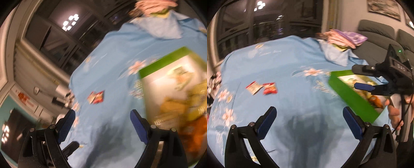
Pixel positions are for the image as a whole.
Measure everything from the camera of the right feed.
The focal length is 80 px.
### I want to know how far the green-rimmed box at x=349, y=95 is from the camera. A rough figure will do. Don't use digits.
twenty-six centimetres

### Measure the green-rimmed box at x=349, y=95 to the blue flowered tablecloth at x=287, y=62, straight line. A rough figure will do. Don't use digits.
forty-eight centimetres

### The blue flowered tablecloth at x=287, y=62 is how far from the camera? A rough figure will do. Don't use digits.
fifty-six centimetres

